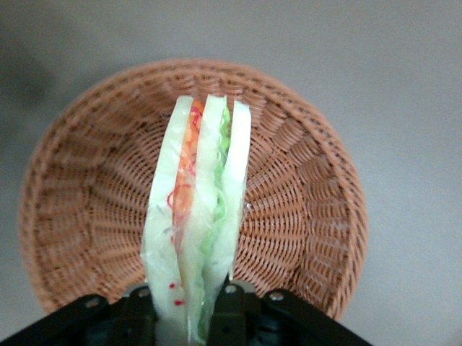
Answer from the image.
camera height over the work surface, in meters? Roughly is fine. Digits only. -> 0.28
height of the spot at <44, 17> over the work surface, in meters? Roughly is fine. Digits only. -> 0.00
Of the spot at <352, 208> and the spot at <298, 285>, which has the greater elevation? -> spot at <352, 208>
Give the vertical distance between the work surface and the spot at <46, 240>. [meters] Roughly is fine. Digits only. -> 0.04
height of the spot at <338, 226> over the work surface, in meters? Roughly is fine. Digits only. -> 0.05
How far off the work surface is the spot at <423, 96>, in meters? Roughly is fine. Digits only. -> 0.00
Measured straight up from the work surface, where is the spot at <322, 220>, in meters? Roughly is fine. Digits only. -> 0.03
